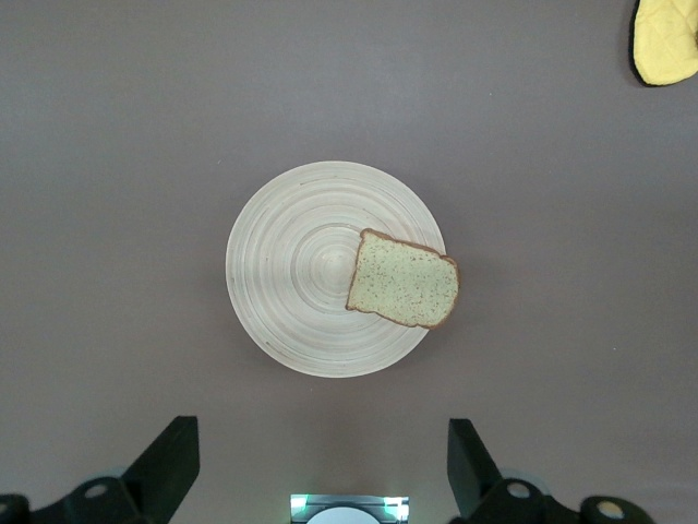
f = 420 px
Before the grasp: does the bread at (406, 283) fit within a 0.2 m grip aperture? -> yes
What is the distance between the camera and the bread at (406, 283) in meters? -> The z-distance from the camera to the bread at (406, 283) is 0.558 m.
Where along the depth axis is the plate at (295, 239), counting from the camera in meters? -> The distance from the camera to the plate at (295, 239) comes out to 0.583 m.
